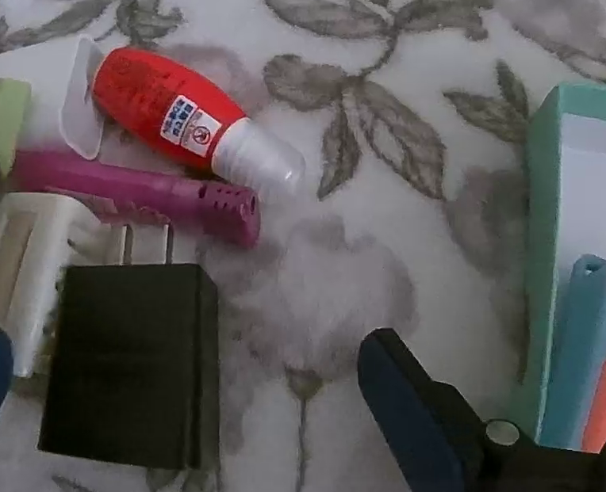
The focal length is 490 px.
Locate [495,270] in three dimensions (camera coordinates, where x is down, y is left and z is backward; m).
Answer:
(0.008, -0.058, -0.138)

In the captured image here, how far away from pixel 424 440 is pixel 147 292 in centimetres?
7.3

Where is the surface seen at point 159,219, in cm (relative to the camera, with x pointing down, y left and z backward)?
(-0.8, 4.1, -13.8)

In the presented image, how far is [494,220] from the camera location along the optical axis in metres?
0.142

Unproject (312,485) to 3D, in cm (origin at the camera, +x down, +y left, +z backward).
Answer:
(6.6, -0.6, -12.4)

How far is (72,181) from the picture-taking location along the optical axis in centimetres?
13.6

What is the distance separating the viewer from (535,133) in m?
0.137

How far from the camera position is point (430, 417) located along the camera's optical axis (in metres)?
0.085

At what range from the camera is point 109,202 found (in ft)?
0.450

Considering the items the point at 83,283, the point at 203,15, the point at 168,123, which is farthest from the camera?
the point at 203,15

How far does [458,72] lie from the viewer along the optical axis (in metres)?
0.156

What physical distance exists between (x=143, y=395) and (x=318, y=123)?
97 millimetres

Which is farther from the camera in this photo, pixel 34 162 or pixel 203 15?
pixel 203 15

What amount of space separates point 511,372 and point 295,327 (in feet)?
0.214

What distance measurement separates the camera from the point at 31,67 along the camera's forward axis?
13.8cm

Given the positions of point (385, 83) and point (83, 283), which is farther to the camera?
point (385, 83)

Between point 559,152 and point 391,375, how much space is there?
69mm

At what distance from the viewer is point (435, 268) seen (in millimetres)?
139

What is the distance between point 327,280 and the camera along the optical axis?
140 millimetres

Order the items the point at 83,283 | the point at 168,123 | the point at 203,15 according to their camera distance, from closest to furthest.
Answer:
the point at 83,283
the point at 168,123
the point at 203,15

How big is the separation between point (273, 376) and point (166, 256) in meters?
0.048

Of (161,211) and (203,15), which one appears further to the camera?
(203,15)

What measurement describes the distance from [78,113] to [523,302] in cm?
15.0
